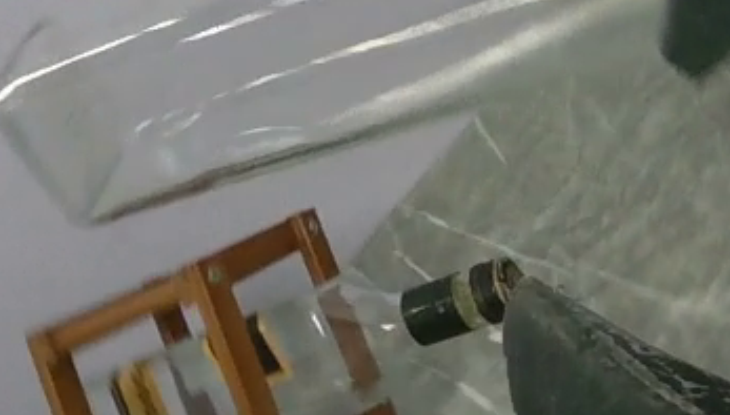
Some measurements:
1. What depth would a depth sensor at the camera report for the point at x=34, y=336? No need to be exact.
I'd say 48 cm.
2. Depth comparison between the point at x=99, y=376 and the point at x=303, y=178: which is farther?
My answer is the point at x=303, y=178.
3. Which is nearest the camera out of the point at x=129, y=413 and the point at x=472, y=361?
The point at x=129, y=413, it seems.
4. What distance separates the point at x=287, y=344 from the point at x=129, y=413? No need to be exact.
I'd say 12 cm.
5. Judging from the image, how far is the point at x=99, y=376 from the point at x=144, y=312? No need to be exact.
Just about 9 cm.
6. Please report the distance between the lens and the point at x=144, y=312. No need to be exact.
About 45 cm from the camera.
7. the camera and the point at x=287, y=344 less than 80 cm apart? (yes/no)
Yes.
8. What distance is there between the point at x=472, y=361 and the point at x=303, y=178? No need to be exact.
Close to 19 cm.
